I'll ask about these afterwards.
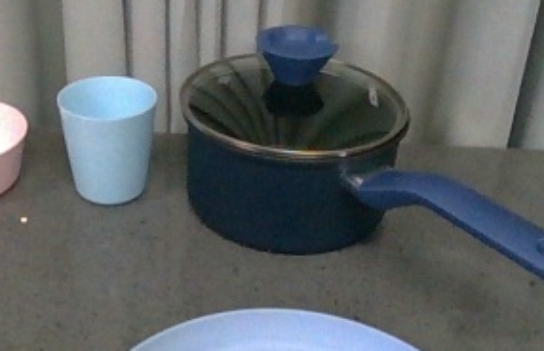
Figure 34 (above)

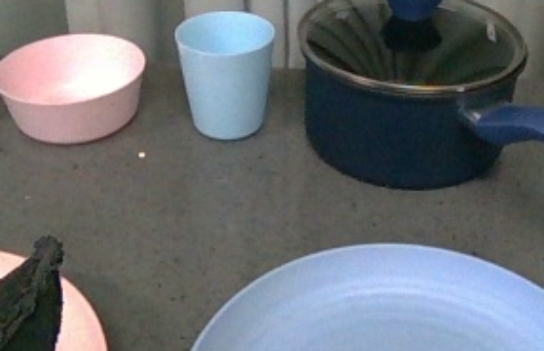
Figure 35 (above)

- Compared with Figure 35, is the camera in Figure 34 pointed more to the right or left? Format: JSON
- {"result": "right"}
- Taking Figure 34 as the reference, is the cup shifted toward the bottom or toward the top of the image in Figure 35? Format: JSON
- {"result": "toward the top"}
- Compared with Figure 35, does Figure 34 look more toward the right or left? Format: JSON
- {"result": "right"}
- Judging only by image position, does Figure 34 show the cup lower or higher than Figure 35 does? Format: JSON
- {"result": "lower"}
